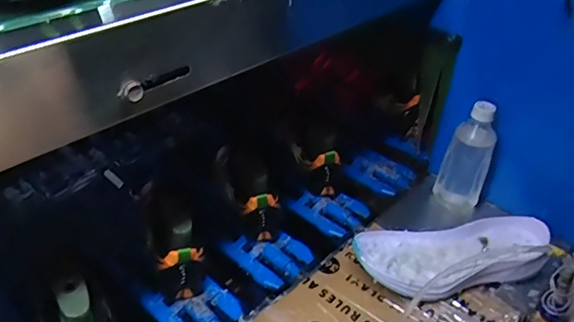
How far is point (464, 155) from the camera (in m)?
0.713
